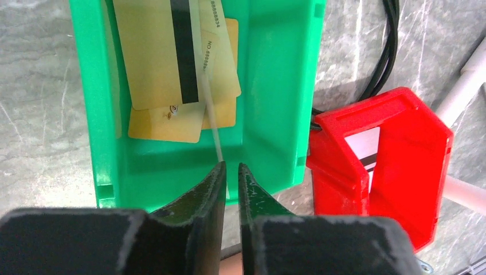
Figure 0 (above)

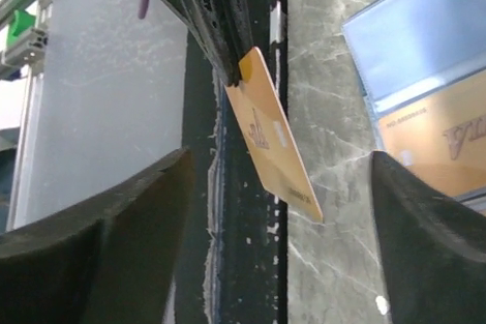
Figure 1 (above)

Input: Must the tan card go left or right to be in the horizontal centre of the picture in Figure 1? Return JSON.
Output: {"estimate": "left"}
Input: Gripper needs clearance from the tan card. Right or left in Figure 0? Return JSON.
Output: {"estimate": "right"}
